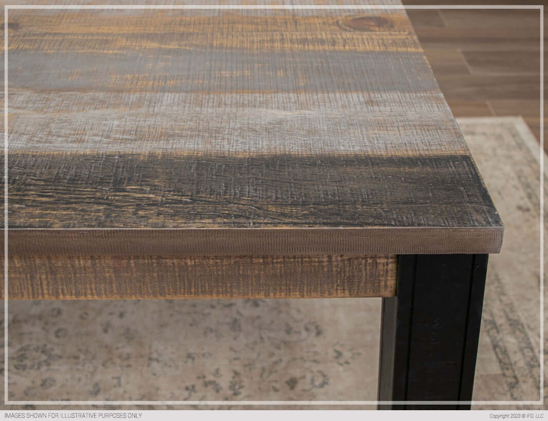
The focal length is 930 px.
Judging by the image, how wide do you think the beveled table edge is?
21 mm
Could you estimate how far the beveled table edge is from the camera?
842 mm
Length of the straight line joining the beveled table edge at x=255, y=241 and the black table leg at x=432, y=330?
211 mm
